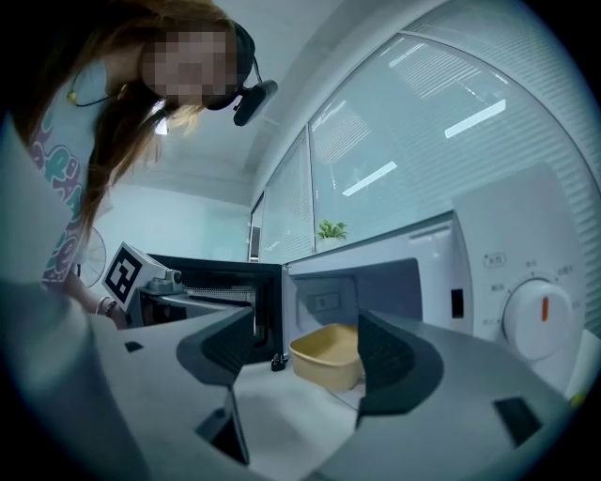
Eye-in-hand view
Of the spot at pixel (300, 110) and the spot at pixel (222, 221), the more distant from the viewpoint is the spot at pixel (222, 221).
Measured from the camera, the spot at pixel (322, 334) is 0.26 m away.
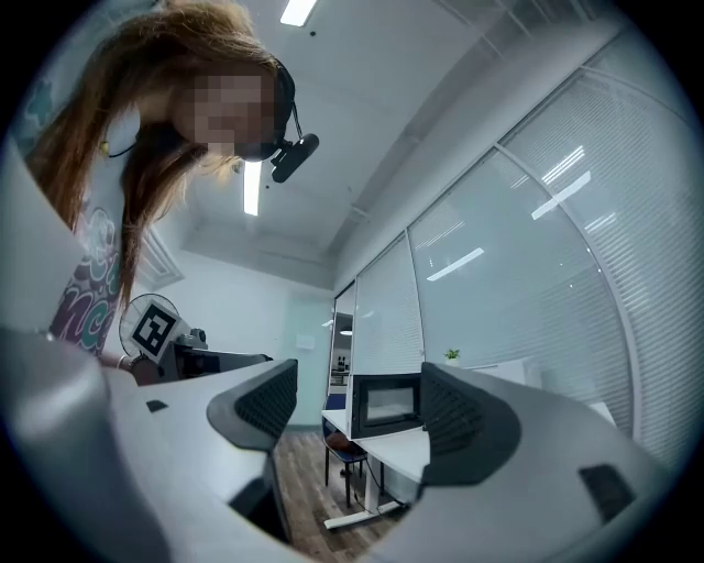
Of the spot at pixel (278, 187) and the spot at pixel (413, 228), the more distant from the viewpoint is the spot at pixel (278, 187).
Measured from the camera, the spot at pixel (223, 240) is 2.62 m away.
